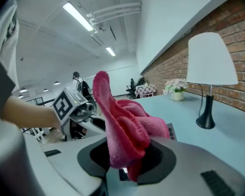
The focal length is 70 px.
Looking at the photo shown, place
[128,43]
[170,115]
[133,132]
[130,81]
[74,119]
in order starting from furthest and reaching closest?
[130,81], [128,43], [170,115], [74,119], [133,132]

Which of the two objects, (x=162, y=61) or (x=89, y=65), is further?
(x=89, y=65)

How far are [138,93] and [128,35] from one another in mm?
2570

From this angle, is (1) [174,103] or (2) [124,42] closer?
(1) [174,103]

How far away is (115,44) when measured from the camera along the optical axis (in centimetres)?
301.2

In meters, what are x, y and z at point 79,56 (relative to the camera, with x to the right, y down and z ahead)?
(-2.685, -2.527, 3.535)

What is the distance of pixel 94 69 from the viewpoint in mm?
4616

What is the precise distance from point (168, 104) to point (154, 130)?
20.44 inches

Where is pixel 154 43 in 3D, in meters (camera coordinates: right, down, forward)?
(0.560, -0.993, 0.952)

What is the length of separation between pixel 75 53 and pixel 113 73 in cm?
257.6

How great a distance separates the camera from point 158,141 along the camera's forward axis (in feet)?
0.215

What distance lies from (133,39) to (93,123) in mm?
3786

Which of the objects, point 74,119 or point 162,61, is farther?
point 162,61

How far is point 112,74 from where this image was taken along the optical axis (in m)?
4.501

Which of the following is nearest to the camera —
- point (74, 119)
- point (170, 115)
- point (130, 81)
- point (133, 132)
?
point (133, 132)

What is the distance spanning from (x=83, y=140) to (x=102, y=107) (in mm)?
45

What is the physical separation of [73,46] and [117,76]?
300.6cm

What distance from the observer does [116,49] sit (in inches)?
138.45

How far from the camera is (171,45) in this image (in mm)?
657

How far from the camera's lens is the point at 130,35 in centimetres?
225.1

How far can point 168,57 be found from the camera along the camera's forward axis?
886mm

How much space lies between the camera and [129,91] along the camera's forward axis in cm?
410.0

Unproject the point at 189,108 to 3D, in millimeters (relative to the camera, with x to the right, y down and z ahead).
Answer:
(436, 76, 329)
